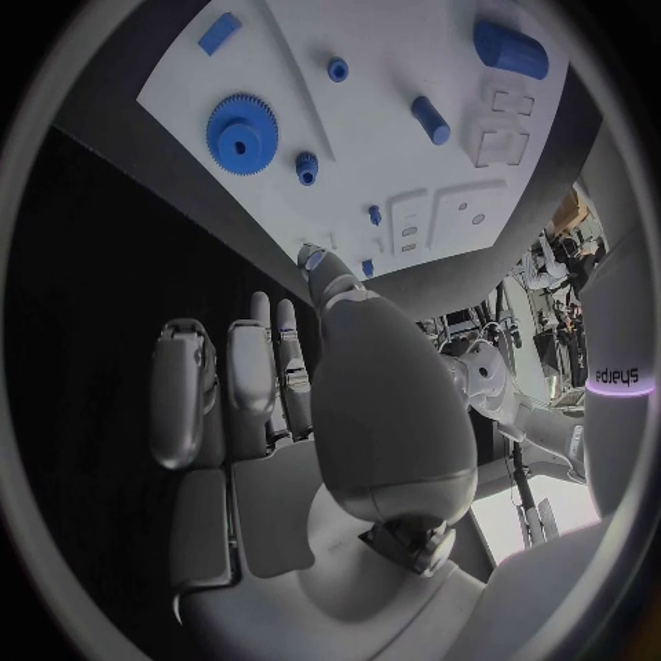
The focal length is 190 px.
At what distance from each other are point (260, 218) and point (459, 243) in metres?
0.325

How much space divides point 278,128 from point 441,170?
17.4cm

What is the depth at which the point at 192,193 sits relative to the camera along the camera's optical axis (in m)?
0.149

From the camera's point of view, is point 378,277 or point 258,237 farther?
point 378,277

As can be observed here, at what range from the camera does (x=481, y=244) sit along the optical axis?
0.271 metres

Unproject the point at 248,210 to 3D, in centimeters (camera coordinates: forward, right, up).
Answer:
(18.5, -8.9, 11.0)

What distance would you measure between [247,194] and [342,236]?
0.136m

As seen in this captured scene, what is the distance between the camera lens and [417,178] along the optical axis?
16.9 cm

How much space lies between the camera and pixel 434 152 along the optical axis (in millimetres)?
138

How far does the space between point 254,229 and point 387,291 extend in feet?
1.081

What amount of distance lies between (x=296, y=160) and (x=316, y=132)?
2.9 cm

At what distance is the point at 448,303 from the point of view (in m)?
0.573

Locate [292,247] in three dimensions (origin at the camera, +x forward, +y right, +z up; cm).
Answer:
(25.7, -4.8, 9.7)

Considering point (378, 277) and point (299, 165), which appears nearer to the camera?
point (299, 165)

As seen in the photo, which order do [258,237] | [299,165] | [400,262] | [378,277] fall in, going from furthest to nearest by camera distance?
[378,277] > [400,262] > [258,237] > [299,165]

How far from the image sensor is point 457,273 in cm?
38.7

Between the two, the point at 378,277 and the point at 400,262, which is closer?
the point at 400,262

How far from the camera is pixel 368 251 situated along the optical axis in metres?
0.287

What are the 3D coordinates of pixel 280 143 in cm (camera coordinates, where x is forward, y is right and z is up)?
(12.9, -4.0, 13.2)

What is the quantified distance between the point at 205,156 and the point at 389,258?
29.3cm

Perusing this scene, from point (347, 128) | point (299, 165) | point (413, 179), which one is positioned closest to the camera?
point (347, 128)

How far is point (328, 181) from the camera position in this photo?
171 millimetres

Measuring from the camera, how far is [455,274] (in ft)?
1.296
